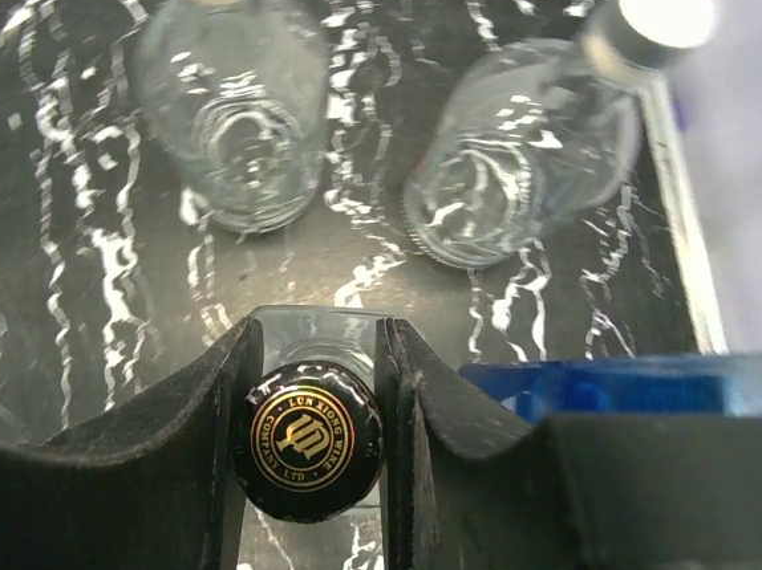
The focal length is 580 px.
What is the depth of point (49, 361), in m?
0.364
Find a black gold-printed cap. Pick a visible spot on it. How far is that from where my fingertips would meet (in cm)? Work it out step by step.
Where the fingertips would meet: at (320, 331), depth ≈ 14.9 cm
Black gold-printed cap: at (309, 419), depth ≈ 10.7 cm
Ahead = object depth - fingertip depth = 10.7 - 14.9 = -4.2 cm
Right of the fingertips ≈ 0.0 cm
Down from the fingertips ≈ 1.2 cm
Distance = √(ahead² + right² + down²) = √((-4.2)² + 0.0² + 1.2²) = 4.4 cm
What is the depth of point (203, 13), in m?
0.205
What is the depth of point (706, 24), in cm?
18.1
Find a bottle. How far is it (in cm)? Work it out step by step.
Pixel: (527, 161)
Edge pixels: (517, 43), (611, 195)
Size in pixels = √((611 - 517)² + (195 - 43)²) = 179 px
Actual size ≈ 8.3 cm
Distance = focal length · actual size / size in pixels = 580 · 8.3 / 179 = 26.9 cm
